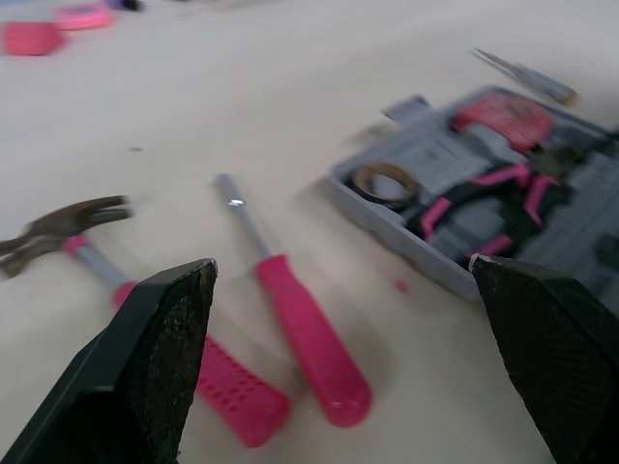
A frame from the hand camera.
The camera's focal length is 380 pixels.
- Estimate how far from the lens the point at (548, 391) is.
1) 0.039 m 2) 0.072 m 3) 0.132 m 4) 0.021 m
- 2
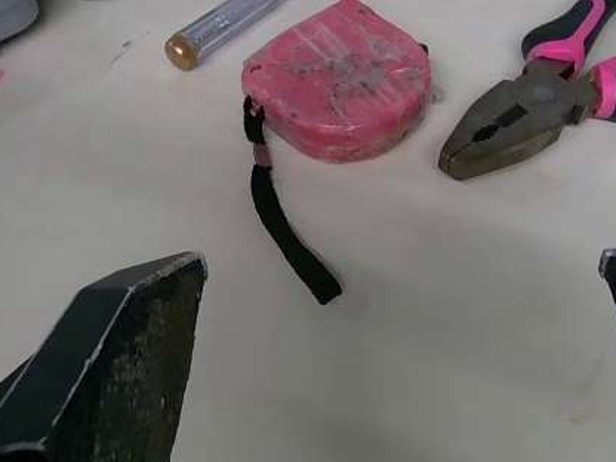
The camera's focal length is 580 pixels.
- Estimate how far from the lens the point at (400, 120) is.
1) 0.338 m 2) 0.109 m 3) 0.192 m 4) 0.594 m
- 3
